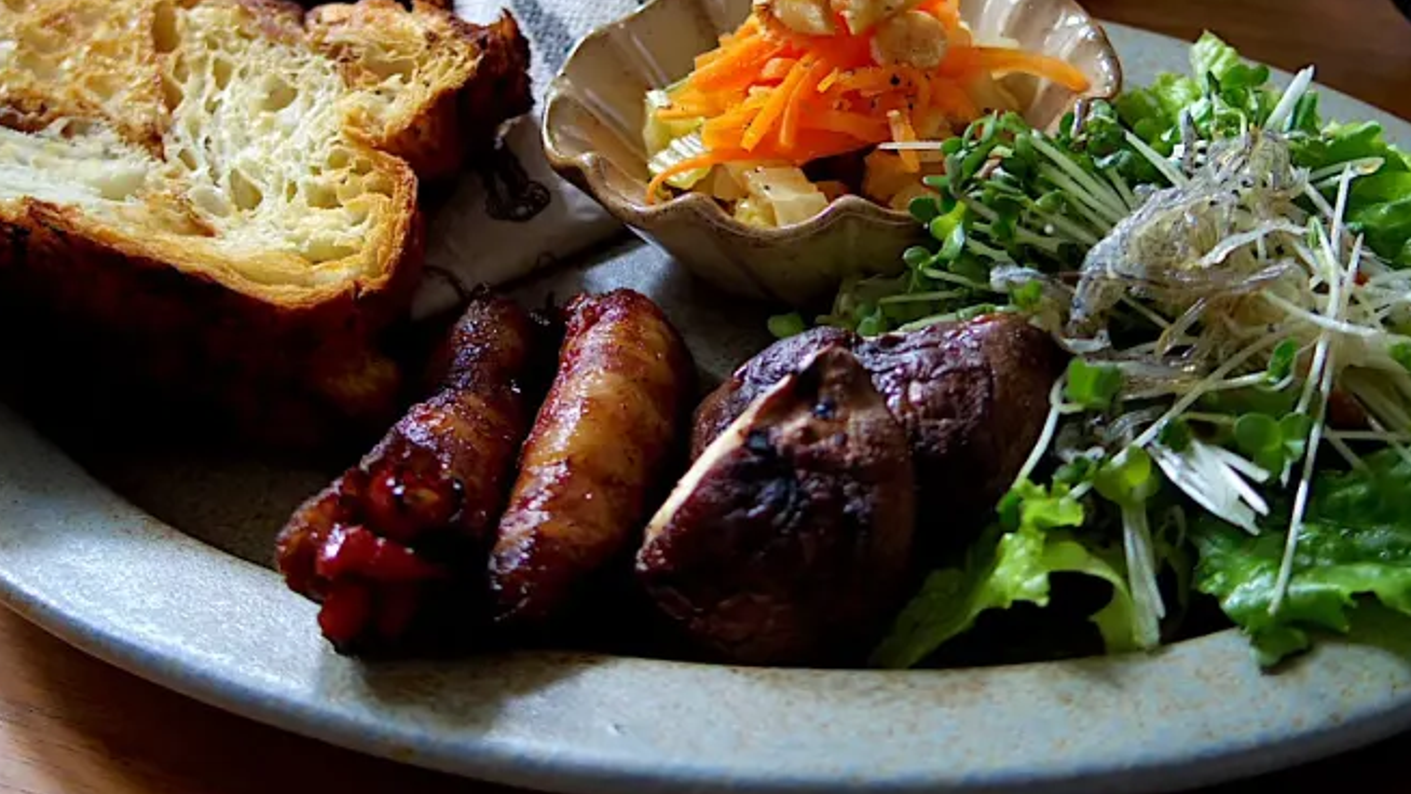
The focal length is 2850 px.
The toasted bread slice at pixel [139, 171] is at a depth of 47.5 centimeters.
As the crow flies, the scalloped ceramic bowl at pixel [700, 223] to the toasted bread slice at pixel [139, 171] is 9.6 centimeters.
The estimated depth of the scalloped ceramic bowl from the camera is 45.4 centimeters.
